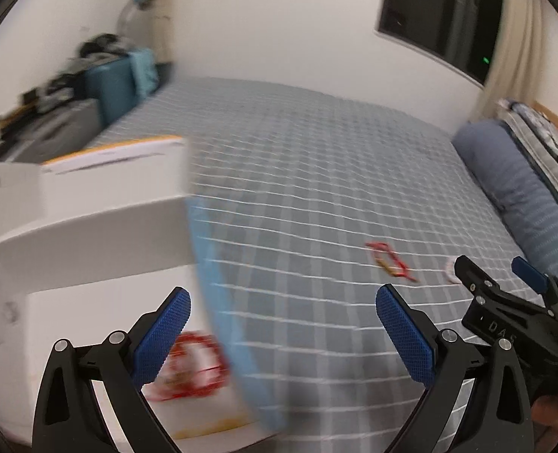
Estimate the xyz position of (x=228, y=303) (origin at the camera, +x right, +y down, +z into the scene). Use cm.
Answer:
(-6.3, 9.6, 27.3)

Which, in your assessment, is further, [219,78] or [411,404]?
[219,78]

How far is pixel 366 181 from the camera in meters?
0.548

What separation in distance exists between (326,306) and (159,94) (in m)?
1.036

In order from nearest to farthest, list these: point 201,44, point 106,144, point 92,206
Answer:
point 92,206, point 106,144, point 201,44

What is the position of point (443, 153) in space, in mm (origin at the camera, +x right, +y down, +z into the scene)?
(737, -330, 810)

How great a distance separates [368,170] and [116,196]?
0.615 m

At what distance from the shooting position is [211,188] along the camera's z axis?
0.442 metres

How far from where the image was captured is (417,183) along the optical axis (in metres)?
0.604

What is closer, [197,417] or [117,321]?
[197,417]

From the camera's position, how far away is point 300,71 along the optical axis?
0.909 metres

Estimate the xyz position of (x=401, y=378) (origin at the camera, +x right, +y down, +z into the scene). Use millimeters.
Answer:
(156, 196, 219)

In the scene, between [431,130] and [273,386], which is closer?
[273,386]

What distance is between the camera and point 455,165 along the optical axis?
77.7cm

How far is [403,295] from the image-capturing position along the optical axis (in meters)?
0.309

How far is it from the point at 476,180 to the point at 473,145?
0.514 ft

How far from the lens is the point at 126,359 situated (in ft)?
0.186

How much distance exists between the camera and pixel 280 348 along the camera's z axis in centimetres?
23.9

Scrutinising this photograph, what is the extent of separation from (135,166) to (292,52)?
894mm

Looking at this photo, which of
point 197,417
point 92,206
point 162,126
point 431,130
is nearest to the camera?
point 197,417

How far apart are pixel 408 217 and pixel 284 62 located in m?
0.891

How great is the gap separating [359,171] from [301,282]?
15.55 inches

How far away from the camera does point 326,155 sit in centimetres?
61.7
